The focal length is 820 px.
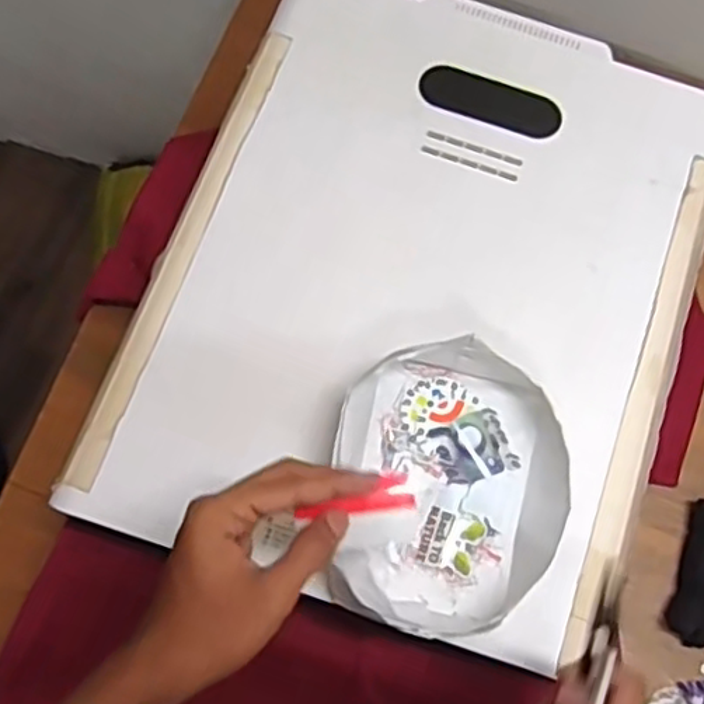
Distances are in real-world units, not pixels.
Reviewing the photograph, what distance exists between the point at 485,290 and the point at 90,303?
1.298 ft

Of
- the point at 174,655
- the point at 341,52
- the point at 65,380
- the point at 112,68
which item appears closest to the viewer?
the point at 174,655

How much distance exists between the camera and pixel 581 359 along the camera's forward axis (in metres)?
0.61

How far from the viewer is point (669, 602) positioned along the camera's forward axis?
0.72 metres

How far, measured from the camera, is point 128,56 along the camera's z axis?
94.25 inches

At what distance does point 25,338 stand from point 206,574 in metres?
1.36

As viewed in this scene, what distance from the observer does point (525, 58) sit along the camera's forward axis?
2.297 ft

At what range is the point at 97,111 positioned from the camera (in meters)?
2.48

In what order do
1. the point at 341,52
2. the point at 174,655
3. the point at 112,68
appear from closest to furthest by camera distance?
the point at 174,655
the point at 341,52
the point at 112,68

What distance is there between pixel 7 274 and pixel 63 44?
914 millimetres

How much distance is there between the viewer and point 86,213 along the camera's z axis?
69.08 inches

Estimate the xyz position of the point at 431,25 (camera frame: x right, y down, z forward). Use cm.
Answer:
(7.0, -28.2, 70.9)

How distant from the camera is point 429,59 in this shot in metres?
0.70

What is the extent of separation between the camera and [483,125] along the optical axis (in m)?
0.68

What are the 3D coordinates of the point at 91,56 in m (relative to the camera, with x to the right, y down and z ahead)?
(-0.719, -0.822, 2.364)

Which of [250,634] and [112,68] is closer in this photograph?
[250,634]

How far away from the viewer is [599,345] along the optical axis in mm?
617

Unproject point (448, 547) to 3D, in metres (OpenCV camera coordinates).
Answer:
(0.068, 0.138, 0.573)

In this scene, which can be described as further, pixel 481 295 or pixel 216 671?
pixel 481 295

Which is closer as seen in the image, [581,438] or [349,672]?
[581,438]

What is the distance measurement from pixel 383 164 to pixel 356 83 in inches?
3.02

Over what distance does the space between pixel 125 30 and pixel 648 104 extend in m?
1.99

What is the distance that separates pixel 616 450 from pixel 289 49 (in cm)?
42.7
